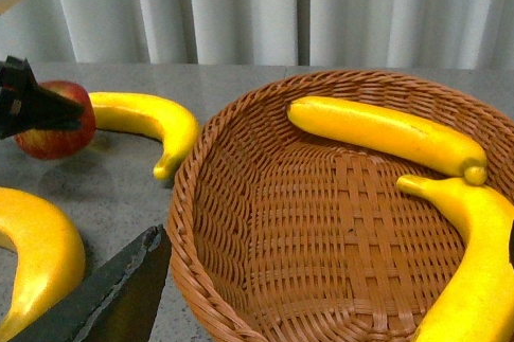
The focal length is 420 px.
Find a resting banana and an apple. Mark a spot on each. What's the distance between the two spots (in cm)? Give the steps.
Resting banana: pixel (406, 136), depth ≈ 35.5 cm
Apple: pixel (46, 144), depth ≈ 36.3 cm
Gap across the image ≈ 31.0 cm
Depth gap = 36.3 - 35.5 = 0.8 cm
Total distance = √(gap across the image² + depth gap²) = √(31.0² + 0.8²) = 31.0 cm
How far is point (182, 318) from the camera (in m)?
0.257
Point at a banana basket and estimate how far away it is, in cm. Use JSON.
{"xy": [312, 271], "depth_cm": 27.7}
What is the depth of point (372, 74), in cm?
41.8
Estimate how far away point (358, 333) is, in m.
0.239
